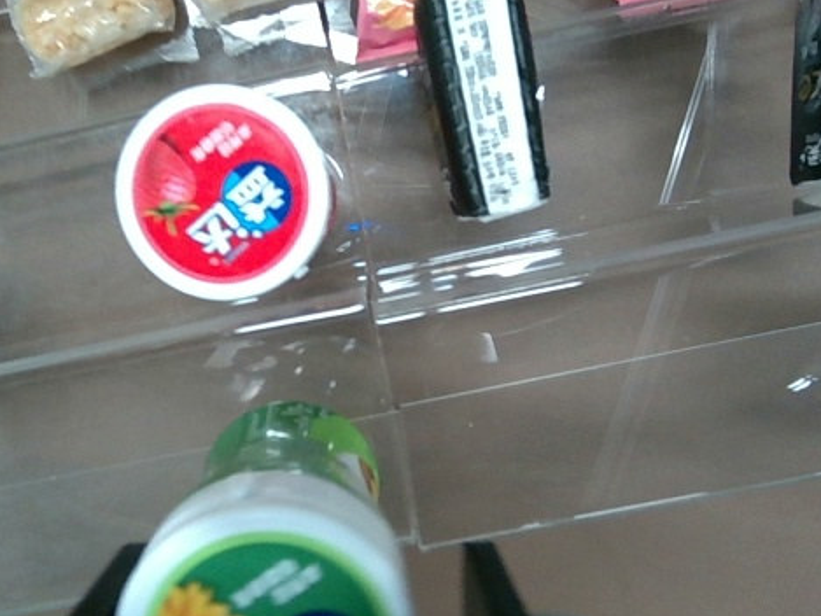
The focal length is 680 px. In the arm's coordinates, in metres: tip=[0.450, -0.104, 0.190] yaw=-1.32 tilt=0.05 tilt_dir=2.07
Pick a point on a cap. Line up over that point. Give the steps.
Cap: at (298, 601)
Spot straight below the gripper: (315, 561)
Gap right in the picture ≈ 0.000 m
Gap up in the picture ≈ 0.009 m (as if seen from straight overhead; perspective puts the point's pixel below the landing spot)
Picture right, in the arm's axes = (cos(yaw), sin(yaw)) = (cos(-1.32), sin(-1.32)) = (0.248, -0.969)
Picture up, in the arm's axes = (-sin(yaw), cos(yaw)) = (0.969, 0.248)
Move = gap right × picture right + gap up × picture up = 0.000 × (0.248, -0.969) + 0.009 × (0.969, 0.248) = (0.009, 0.002) m
Goal = tip + move = (0.450, -0.104) + (0.009, 0.002) = (0.459, -0.102) m
Length of the move = √(0.009² + 0.002²) = 0.009 m
Already lined up (within 0.02 m)? 0.009 < 0.02, so yes
